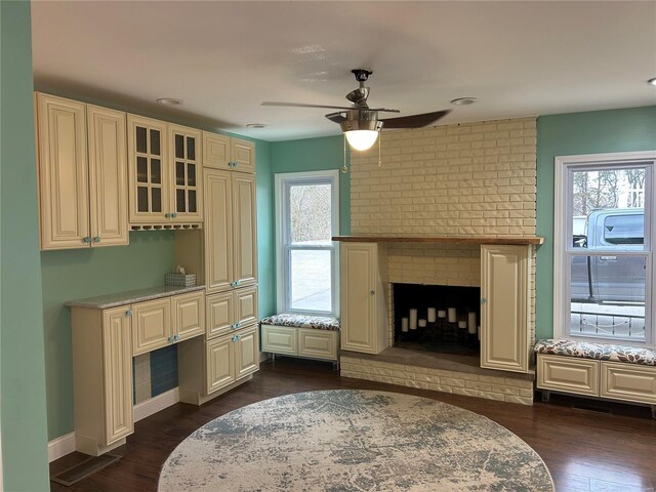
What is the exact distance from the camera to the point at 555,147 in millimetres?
4512

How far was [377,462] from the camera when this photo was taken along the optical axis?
6.82ft

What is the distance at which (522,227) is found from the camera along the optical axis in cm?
461

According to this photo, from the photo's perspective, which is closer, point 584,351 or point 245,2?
point 245,2

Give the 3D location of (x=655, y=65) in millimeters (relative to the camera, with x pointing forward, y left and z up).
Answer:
(3031, -1997, 1103)

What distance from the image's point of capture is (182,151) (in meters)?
4.10

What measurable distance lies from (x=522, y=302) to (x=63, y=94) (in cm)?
401

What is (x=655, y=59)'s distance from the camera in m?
2.93

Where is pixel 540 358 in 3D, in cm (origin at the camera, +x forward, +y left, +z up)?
(434, -186, -98)

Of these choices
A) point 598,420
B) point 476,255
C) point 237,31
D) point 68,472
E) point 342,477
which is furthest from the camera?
point 476,255

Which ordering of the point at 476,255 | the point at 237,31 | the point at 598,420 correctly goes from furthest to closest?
the point at 476,255 > the point at 598,420 > the point at 237,31

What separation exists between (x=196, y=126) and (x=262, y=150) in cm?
106

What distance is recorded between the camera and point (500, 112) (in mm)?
4332

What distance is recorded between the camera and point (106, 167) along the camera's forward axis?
343cm

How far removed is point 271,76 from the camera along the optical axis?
3166 millimetres

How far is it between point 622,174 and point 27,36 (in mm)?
4652

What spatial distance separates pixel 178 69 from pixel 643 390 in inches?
167

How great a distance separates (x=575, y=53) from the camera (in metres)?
2.80

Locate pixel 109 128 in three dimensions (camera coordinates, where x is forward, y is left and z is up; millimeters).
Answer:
(3445, 1517, 814)

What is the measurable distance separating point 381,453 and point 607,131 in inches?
143

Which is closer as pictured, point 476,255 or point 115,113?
point 115,113

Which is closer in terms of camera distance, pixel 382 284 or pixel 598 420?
pixel 598 420

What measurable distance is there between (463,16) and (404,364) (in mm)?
3391
